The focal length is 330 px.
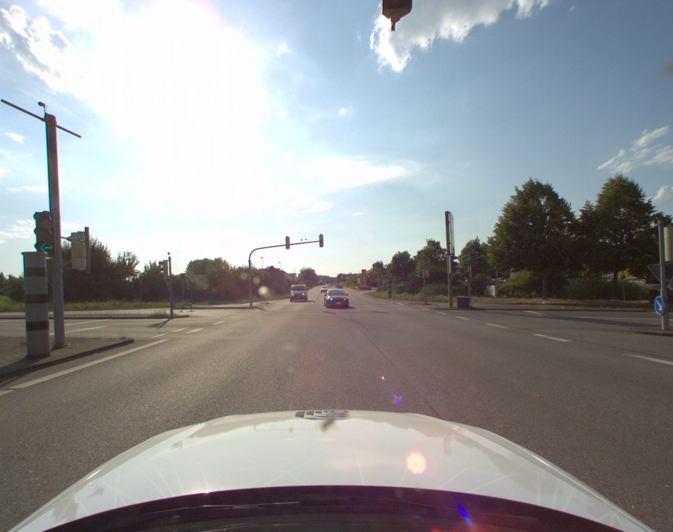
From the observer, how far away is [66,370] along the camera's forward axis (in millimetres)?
6256

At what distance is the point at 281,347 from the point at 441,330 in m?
5.97

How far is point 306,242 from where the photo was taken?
3034cm

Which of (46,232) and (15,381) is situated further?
(46,232)

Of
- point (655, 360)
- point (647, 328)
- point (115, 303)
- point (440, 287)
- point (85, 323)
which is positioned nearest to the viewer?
point (655, 360)

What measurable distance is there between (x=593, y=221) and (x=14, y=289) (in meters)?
80.3

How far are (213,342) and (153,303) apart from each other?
30.7m

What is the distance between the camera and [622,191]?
25501mm

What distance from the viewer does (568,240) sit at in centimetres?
2510

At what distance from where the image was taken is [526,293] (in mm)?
33326

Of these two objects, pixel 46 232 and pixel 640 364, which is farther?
pixel 46 232

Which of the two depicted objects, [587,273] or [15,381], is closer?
[15,381]

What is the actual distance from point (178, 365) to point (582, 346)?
9545mm

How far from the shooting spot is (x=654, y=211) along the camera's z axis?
2559 centimetres

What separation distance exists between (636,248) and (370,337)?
81.4 ft

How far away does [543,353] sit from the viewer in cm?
754

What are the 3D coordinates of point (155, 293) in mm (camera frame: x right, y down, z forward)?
(-23731, 3551, 41571)

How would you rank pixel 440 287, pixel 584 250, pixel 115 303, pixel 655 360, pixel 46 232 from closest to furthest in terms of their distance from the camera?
pixel 655 360
pixel 46 232
pixel 584 250
pixel 115 303
pixel 440 287

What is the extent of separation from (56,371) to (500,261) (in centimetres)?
2905

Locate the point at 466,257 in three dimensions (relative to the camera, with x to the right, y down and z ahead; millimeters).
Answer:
(20197, -1206, 53195)

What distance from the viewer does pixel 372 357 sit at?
736 cm

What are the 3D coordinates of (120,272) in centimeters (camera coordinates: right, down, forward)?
(-2952, 86, 4337)

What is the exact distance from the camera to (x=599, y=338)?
9.75 meters
